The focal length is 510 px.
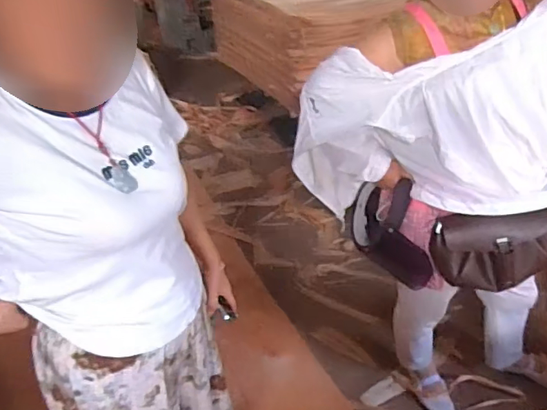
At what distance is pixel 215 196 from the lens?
9.534 feet

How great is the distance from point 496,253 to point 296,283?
1350mm

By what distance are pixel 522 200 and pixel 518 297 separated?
2.057 ft

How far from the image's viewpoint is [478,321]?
1.799 m

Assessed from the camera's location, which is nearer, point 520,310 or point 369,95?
point 369,95

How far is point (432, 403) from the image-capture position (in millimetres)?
1642

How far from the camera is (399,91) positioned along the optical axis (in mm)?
1055

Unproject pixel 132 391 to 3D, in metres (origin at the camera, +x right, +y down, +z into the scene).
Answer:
(-0.238, 0.316, 0.875)

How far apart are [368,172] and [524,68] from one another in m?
0.393

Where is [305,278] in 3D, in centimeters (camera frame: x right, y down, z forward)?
(14.9, 34.4, 237.7)

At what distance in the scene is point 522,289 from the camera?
1514mm

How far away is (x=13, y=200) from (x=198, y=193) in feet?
7.389

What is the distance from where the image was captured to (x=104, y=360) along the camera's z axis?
815 mm

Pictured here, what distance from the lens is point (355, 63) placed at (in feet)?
3.508

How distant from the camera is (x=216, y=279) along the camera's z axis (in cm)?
109.1

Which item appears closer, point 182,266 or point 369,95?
point 182,266

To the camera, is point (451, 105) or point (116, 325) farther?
point (451, 105)

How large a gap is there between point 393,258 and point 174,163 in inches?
28.66

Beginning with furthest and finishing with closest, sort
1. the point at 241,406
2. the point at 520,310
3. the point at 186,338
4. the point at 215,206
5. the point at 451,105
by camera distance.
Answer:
1. the point at 215,206
2. the point at 241,406
3. the point at 520,310
4. the point at 451,105
5. the point at 186,338

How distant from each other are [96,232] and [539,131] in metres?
0.897

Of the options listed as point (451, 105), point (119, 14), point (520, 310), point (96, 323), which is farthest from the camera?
point (520, 310)

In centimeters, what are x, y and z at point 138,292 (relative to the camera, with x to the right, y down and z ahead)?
(-20.2, 13.1, 77.5)

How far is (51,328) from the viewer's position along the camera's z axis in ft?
2.610
